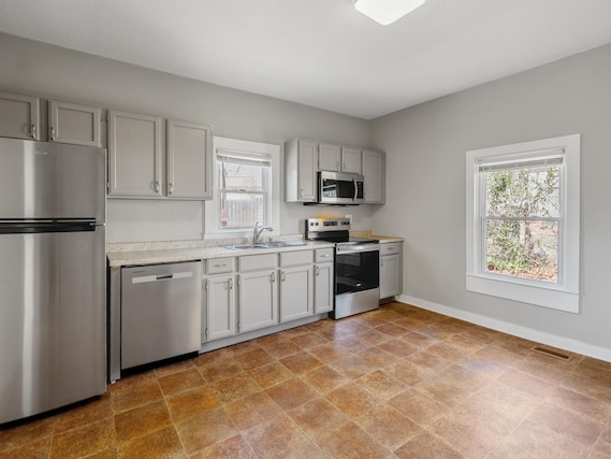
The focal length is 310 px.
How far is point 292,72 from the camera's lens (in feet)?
10.8

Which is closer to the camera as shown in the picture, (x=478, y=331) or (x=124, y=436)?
(x=124, y=436)

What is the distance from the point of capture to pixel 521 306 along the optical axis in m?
3.33

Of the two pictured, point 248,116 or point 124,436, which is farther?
point 248,116

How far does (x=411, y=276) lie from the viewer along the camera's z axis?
4.44m

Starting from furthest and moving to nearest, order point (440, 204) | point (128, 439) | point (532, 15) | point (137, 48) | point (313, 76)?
1. point (440, 204)
2. point (313, 76)
3. point (137, 48)
4. point (532, 15)
5. point (128, 439)

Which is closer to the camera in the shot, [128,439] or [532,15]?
[128,439]

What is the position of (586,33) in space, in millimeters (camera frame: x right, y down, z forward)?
(2296, -1596, 2583)

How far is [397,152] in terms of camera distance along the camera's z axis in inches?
181

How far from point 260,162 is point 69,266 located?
93.6 inches

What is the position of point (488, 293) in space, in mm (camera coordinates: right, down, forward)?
(2079, 734, 3595)

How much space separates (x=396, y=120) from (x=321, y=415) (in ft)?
13.1

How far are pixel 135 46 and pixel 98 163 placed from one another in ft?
4.43

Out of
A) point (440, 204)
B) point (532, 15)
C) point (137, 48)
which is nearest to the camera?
point (532, 15)

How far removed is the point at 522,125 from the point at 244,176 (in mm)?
3077

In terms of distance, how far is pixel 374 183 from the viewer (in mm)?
4642

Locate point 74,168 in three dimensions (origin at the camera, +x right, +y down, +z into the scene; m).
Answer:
(-1.49, -0.39, 2.01)

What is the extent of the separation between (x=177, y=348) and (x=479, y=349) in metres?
2.76

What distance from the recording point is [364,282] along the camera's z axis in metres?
4.12

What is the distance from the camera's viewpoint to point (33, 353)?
191cm

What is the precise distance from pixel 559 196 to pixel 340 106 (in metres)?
2.76

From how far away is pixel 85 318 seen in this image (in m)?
2.08

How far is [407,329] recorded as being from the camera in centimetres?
349
